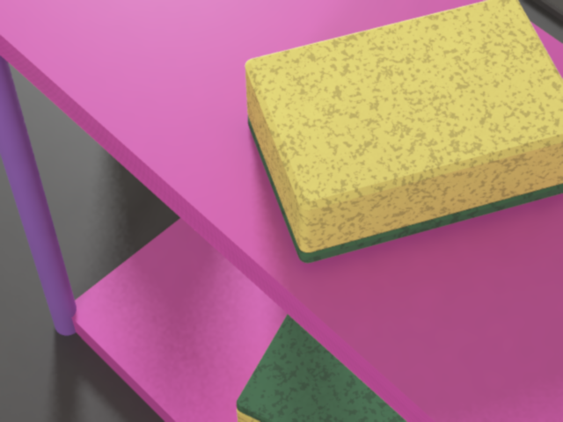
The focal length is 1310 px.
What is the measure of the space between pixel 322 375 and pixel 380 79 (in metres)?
0.246

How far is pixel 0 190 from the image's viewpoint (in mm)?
778

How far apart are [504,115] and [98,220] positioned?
14.78 inches

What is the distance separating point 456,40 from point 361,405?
24.8 cm

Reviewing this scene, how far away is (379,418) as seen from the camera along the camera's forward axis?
0.646m

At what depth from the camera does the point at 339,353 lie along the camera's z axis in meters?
0.444

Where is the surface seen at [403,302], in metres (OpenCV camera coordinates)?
(0.041, 0.031, 0.441)

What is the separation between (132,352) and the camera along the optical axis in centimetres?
69.9

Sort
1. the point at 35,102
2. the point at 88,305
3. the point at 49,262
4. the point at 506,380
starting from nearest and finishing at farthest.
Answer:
1. the point at 506,380
2. the point at 49,262
3. the point at 88,305
4. the point at 35,102

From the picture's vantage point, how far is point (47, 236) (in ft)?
2.106

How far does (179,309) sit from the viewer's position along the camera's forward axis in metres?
0.713

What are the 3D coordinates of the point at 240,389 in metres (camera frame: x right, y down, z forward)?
(-0.021, 0.094, 0.686)

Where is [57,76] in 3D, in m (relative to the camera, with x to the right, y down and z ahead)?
(-0.085, -0.051, 0.497)

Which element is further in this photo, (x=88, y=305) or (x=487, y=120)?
(x=88, y=305)

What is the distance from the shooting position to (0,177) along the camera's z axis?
0.784 m

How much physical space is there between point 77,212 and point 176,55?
285 mm

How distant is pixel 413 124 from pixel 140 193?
36.2 cm

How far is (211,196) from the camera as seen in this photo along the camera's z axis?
1.528 ft

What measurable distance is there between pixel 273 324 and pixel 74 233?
0.136 metres

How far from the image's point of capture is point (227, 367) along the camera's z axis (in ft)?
2.277

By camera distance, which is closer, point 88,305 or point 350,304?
point 350,304

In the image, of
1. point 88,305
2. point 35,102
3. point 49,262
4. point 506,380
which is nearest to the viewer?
point 506,380

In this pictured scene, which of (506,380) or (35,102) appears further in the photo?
(35,102)
